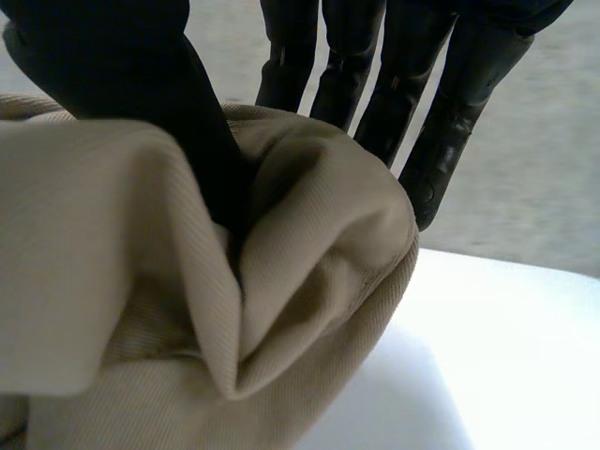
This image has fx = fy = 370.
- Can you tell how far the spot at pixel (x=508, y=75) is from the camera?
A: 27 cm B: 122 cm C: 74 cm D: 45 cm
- D: 45 cm
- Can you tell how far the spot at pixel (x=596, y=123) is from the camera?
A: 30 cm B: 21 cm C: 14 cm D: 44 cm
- D: 44 cm
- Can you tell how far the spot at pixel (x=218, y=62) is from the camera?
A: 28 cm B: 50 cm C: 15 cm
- B: 50 cm
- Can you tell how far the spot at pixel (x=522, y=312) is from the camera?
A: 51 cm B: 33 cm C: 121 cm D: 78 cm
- B: 33 cm
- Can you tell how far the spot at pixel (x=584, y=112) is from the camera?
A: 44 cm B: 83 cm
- A: 44 cm
